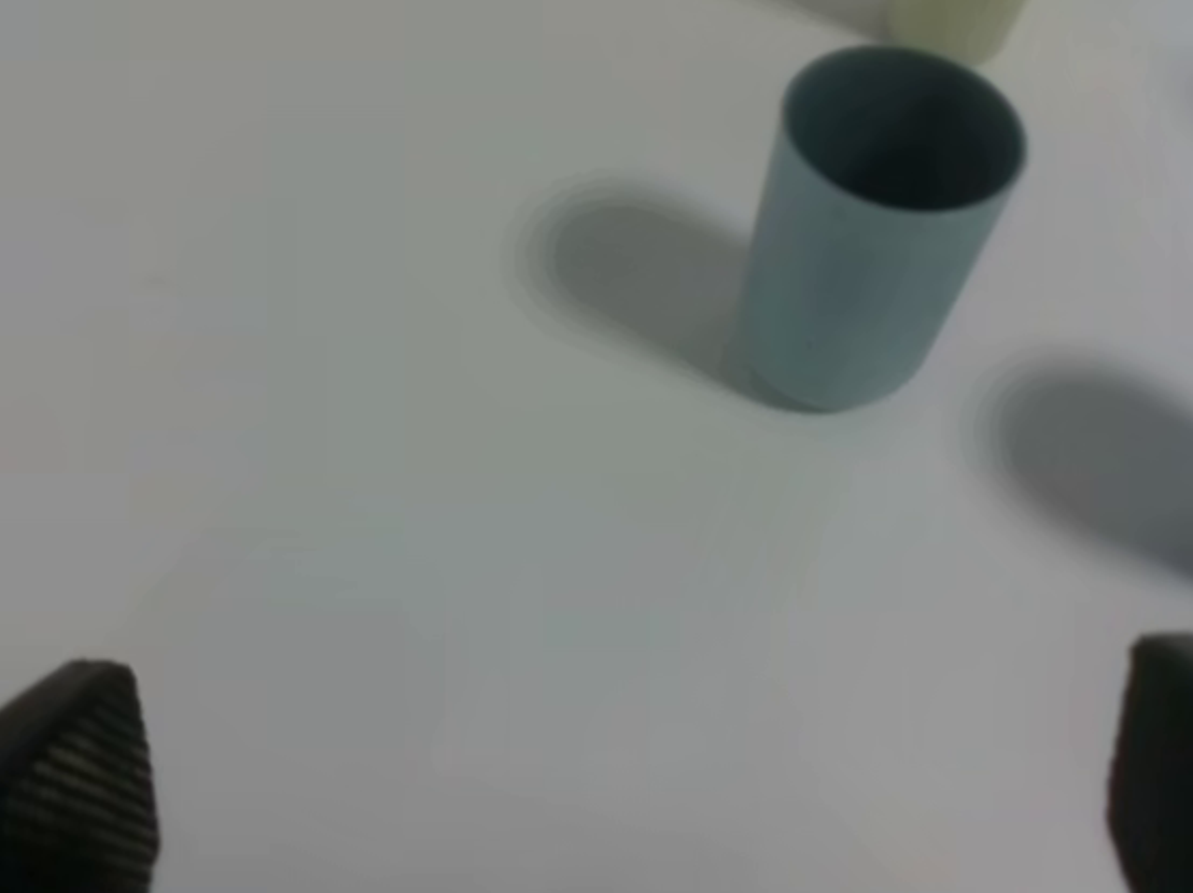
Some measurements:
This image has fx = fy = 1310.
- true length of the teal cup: 0.110 meters
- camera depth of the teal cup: 0.404 meters
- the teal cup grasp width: 0.062 meters
